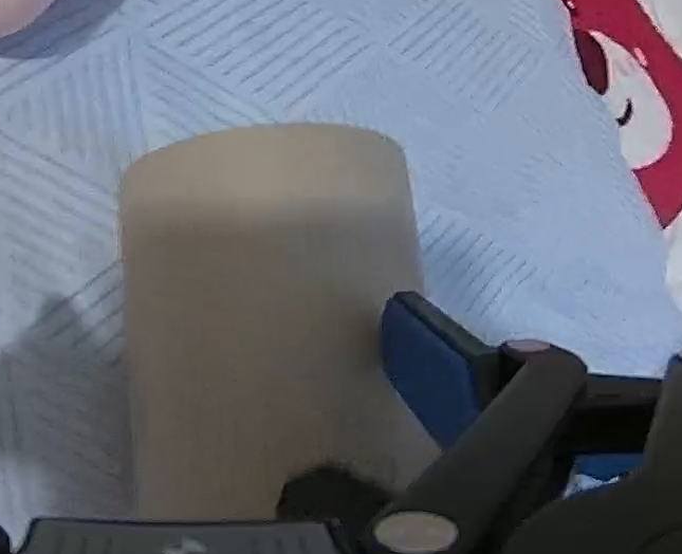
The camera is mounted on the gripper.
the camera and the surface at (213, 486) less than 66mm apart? Nope.
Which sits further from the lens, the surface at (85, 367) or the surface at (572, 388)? The surface at (85, 367).
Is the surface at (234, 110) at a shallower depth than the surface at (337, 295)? Nope.
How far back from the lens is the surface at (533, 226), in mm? 322mm.
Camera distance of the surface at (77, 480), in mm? 202mm.
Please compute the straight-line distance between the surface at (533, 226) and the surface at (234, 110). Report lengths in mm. 138mm.
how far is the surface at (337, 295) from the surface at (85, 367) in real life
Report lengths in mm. 92mm.
